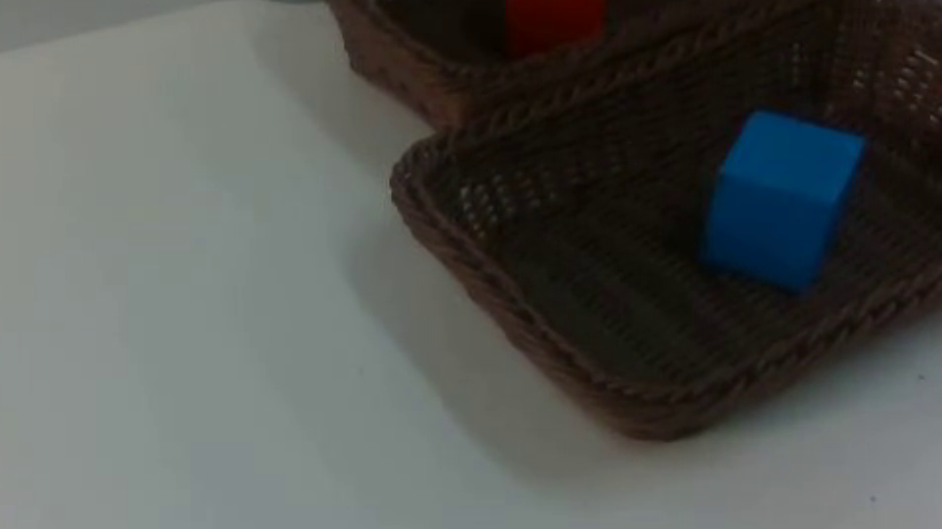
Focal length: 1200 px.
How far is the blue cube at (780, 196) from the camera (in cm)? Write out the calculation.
Actual size ≈ 6.9 cm
Endpoints: (753, 277), (805, 123)
Size in the image = sqrt((805 - 753)^2 + (277 - 123)^2) = 163 px
Depth = focal length * actual size / size in the image = 1200 * 6.9 / 163 = 50.8 cm
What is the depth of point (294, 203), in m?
0.63
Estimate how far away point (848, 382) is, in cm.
52.1
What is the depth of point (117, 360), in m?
0.56
